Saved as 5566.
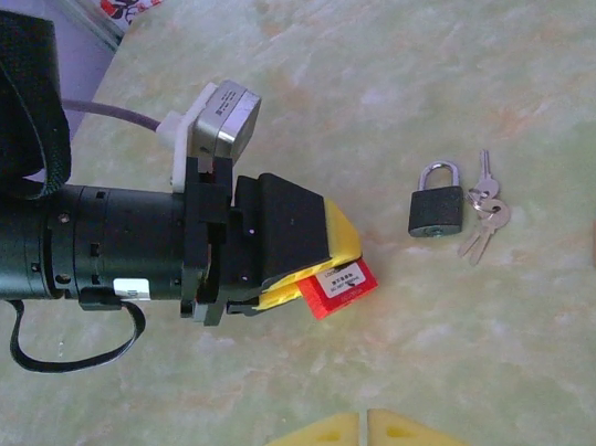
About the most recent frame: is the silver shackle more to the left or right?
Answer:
Right
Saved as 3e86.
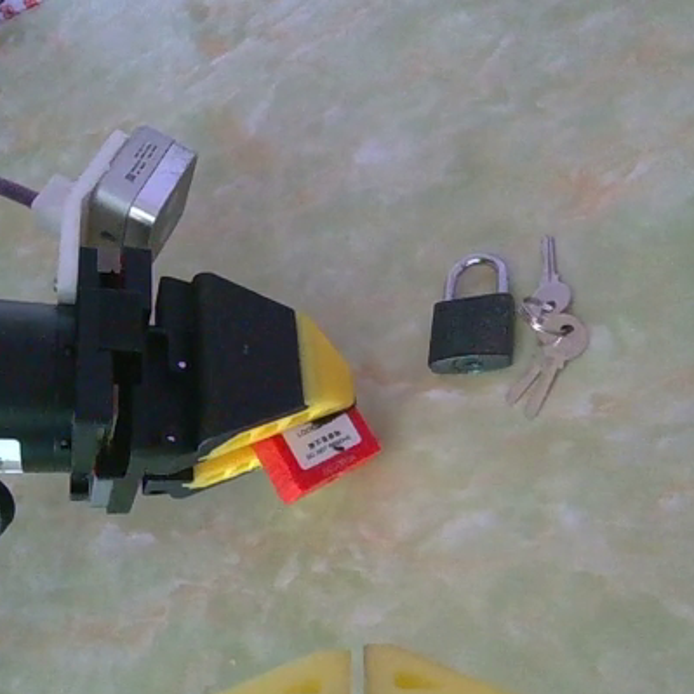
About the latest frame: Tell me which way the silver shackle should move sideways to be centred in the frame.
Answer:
Left
